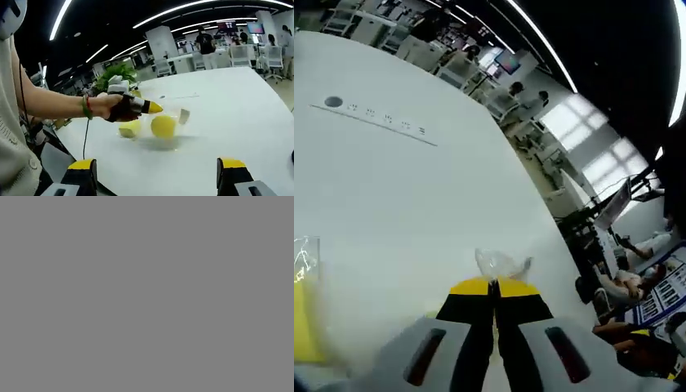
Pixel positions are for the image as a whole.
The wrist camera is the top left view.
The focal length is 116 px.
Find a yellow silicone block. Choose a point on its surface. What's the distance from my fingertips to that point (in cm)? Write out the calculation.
Where the fingertips would meet: at (166, 157), depth ≈ 12.8 cm
Yellow silicone block: at (164, 126), depth ≈ 35.4 cm
Ahead = object depth - fingertip depth = 35.4 - 12.8 = 22.6 cm
Right of the fingertips ≈ 1.2 cm
Down from the fingertips ≈ -0.3 cm
Total distance = √(ahead² + right² + down²) = √(22.6² + 1.2² + (-0.3)²) = 22.6 cm
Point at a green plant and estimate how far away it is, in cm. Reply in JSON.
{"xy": [111, 71], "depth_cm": 91.0}
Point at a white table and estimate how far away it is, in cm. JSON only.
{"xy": [227, 122], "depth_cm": 35.2}
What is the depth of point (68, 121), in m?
1.180
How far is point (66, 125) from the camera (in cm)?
107.5
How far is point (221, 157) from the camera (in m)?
0.251
